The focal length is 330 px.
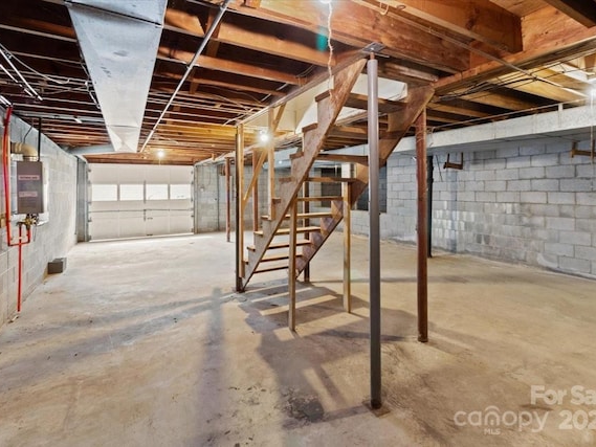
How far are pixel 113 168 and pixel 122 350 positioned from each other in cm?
726

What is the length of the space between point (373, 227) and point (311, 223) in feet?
26.9

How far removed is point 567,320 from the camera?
2.94 meters

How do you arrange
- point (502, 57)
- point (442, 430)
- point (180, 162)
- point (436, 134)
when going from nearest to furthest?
point (442, 430)
point (502, 57)
point (436, 134)
point (180, 162)

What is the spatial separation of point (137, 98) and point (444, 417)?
2632mm

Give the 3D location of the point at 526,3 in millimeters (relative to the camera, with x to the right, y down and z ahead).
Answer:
(1305, -1257, 1865)

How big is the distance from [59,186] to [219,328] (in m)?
4.38

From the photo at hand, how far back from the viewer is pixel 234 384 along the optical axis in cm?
204

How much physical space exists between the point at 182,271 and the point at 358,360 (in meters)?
3.44

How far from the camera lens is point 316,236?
3757 millimetres

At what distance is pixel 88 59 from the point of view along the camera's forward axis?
159 cm

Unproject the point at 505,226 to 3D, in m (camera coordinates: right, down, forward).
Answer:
(3.31, 0.05, 5.22)

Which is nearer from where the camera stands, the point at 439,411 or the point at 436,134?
the point at 439,411

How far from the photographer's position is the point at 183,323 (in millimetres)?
3005

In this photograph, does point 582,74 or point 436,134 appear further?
point 436,134

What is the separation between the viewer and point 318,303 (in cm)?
353

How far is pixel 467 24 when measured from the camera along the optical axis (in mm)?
1797

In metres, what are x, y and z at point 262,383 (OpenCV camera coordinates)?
(-0.22, 0.99, 2.05)

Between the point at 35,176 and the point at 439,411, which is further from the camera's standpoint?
the point at 35,176

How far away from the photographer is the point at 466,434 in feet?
5.26

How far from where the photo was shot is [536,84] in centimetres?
290

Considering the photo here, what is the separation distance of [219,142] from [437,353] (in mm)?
4727

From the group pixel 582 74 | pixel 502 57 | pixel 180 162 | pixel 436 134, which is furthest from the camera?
pixel 180 162
